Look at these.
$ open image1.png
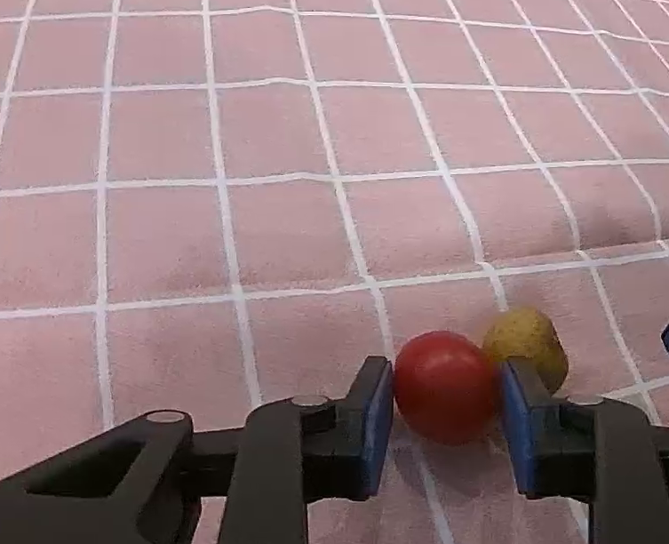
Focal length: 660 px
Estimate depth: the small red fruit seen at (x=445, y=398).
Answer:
15.4 cm
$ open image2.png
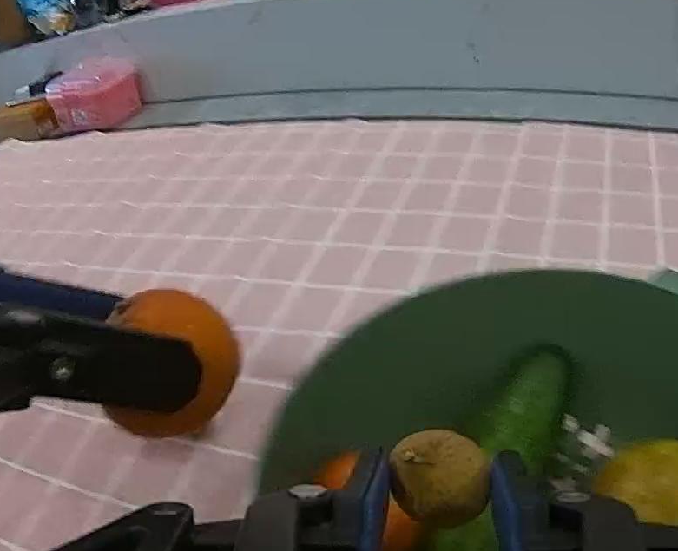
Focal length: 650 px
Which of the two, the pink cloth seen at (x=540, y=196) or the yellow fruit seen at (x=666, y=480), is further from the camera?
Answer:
the pink cloth
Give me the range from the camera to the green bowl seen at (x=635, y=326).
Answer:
25.0 cm
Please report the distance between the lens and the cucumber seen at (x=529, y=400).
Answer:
24.6 cm
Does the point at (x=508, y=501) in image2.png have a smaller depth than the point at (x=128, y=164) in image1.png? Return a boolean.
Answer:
true
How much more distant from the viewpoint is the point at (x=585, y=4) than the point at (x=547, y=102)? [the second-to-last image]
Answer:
5.8 cm
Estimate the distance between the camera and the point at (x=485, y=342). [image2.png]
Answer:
27.7 cm
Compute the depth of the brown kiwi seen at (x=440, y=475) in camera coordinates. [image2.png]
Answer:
14.1 cm
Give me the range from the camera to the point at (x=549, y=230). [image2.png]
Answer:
42.6 cm
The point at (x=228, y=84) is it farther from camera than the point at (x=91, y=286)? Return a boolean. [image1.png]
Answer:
true
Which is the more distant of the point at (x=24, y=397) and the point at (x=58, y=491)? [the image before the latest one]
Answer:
the point at (x=24, y=397)
